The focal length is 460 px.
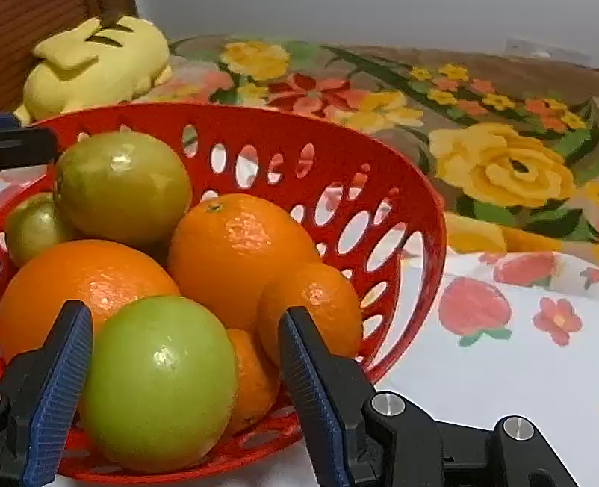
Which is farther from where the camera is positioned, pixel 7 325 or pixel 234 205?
pixel 234 205

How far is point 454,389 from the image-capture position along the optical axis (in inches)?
9.27

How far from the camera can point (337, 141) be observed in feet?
0.829

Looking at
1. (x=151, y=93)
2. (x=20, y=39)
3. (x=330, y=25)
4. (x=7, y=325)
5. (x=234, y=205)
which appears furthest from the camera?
(x=330, y=25)

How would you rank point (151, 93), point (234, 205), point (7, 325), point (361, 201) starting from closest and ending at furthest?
point (7, 325) → point (234, 205) → point (361, 201) → point (151, 93)

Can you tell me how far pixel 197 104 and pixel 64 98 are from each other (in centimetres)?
72.0

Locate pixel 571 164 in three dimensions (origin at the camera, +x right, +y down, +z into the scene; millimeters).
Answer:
(585, -140, 838)

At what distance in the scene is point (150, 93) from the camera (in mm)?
1027

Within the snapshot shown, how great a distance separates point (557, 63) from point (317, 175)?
126.2cm

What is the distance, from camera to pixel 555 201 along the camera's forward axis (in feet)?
2.494

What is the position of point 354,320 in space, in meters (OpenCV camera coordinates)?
(0.021, 0.028, 0.168)

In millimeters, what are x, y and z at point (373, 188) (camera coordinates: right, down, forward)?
(38, -27, 233)

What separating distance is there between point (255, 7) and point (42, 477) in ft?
7.136

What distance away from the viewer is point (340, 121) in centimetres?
97.7

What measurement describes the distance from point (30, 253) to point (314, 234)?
15.6cm

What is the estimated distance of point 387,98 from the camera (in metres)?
1.044

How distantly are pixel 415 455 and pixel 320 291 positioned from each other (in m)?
0.098

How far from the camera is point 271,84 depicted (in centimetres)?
111.8

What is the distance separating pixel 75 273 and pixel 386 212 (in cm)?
14.8

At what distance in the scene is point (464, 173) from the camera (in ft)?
2.722

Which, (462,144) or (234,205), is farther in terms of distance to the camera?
(462,144)

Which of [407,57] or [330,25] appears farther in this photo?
[330,25]

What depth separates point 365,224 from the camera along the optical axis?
260 millimetres
